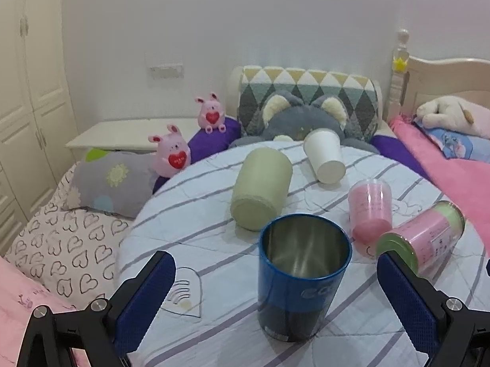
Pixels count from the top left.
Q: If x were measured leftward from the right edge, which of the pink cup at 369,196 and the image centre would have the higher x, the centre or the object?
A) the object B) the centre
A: B
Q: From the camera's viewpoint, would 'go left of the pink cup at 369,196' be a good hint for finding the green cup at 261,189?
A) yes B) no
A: A
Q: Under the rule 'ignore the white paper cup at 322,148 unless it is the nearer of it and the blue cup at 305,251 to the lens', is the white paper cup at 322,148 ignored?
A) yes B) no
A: A
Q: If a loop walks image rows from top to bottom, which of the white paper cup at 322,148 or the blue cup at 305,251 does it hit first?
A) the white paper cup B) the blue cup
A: A
